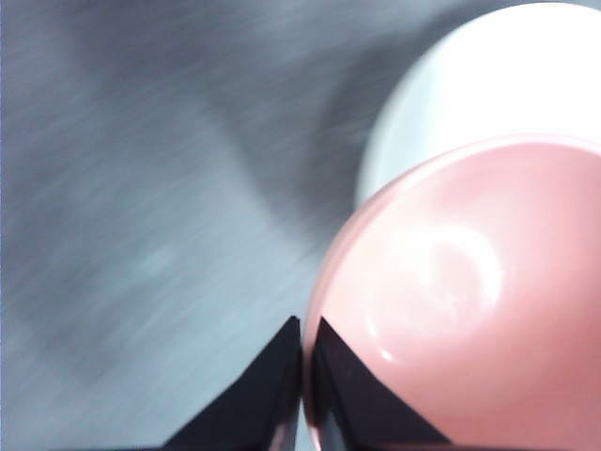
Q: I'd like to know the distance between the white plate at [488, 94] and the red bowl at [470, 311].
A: 13.8 cm
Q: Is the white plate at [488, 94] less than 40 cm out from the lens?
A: yes
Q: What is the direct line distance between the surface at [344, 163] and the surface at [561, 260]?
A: 12.0 cm
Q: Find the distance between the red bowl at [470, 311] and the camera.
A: 15.7 cm
